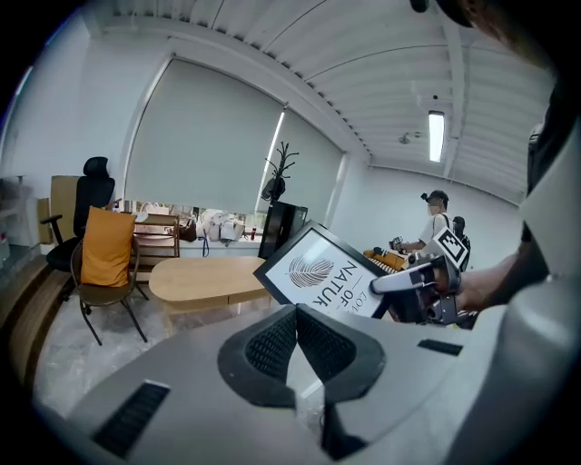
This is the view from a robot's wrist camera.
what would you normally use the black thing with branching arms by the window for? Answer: it looks like a coat stand, which is for hanging up coats, hats and bags.
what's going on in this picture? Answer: a gripper camera looks out over a white room with chairs, a wooden table and covered windows, while a framed print is held up by another gripper and someone in a cap stands in the background.
Looking at this photo, what's the depth of point (351, 182)? [feet] Answer: ~10 ft
For point (366, 147) and the pale blind at (204, 146), how much farther from the camera is the first? [feet] Answer: ~5 ft
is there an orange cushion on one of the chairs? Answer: yes, there's one propped up on a chair on the left.
